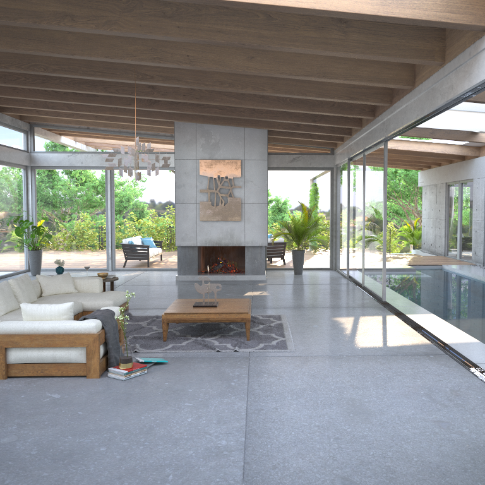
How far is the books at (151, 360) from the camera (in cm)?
571.1
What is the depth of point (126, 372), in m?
5.323
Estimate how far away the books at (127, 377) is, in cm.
531.0
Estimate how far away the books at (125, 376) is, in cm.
531.5
